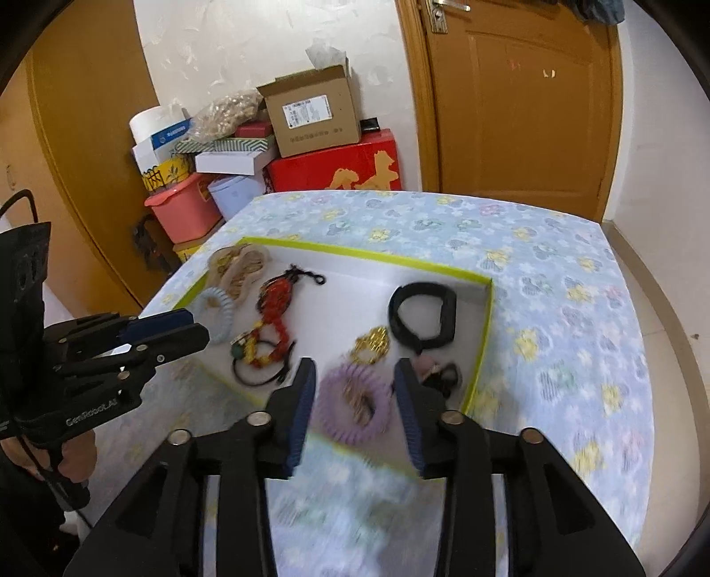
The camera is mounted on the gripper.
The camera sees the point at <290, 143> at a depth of 70 cm.
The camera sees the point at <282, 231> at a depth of 36 cm.
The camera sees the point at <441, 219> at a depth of 31 cm.
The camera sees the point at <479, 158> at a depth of 79 cm.
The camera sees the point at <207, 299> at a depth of 25 cm.
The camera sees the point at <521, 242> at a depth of 26 cm.
